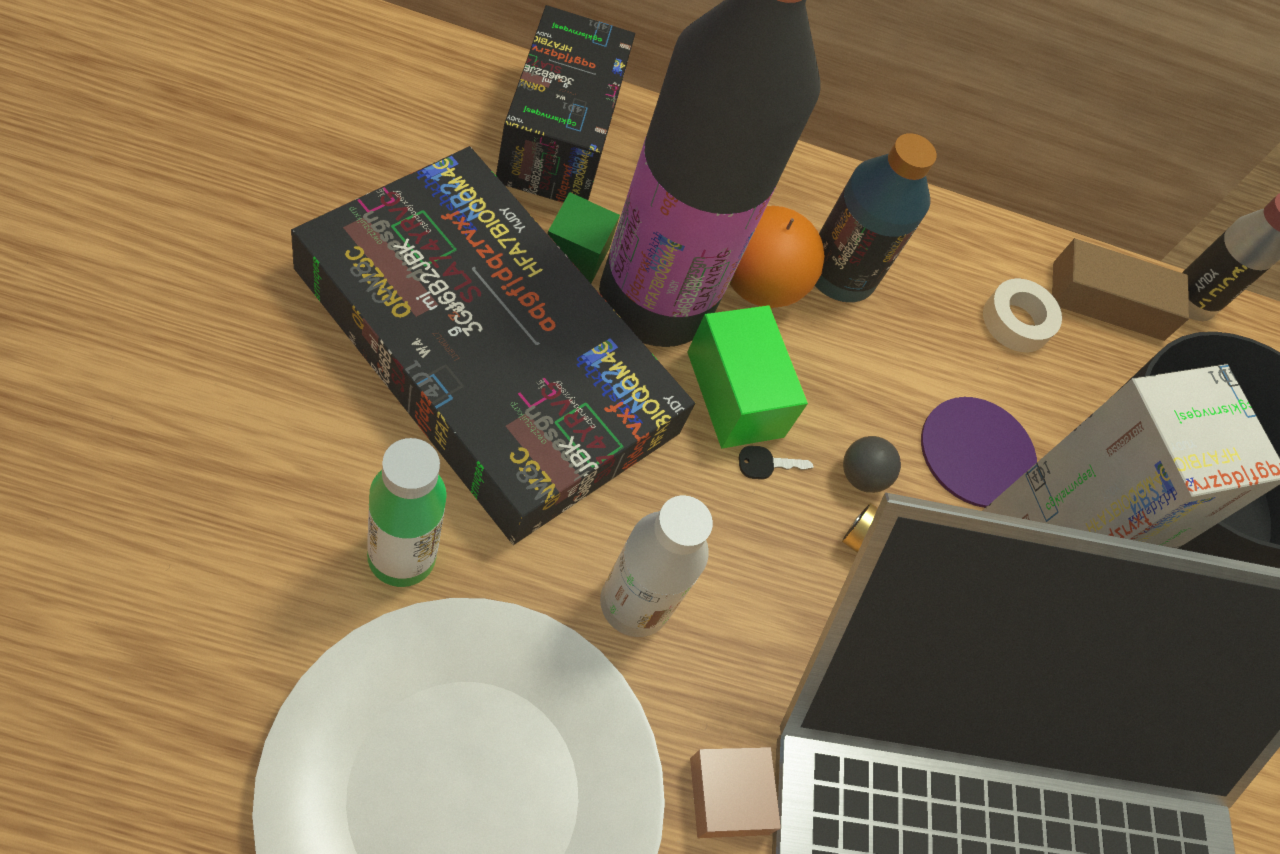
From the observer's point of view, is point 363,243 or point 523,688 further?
point 363,243

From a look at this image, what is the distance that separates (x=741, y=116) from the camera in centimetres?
65.0

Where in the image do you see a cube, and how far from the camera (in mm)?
(584, 233), 836 mm

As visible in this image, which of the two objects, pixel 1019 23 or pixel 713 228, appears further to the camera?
pixel 1019 23

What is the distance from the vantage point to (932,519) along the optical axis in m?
0.627

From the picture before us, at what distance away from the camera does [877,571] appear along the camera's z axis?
64.6 centimetres

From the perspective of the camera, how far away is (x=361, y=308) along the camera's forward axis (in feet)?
2.496

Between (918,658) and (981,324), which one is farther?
(981,324)

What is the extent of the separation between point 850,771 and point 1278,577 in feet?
0.879

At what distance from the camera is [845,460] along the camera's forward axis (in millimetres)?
816

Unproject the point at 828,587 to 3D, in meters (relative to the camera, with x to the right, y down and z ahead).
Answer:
(0.127, 0.108, 0.790)

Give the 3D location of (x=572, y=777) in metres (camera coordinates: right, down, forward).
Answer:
(-0.040, 0.206, 0.690)

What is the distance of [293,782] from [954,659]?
38.2 cm

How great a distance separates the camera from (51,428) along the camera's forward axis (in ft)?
2.384

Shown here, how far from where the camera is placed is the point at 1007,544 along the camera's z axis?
2.087 ft

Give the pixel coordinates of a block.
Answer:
(734, 792)

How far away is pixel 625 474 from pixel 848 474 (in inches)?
6.12

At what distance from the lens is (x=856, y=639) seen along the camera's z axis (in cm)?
67.6

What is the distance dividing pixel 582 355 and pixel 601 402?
37mm
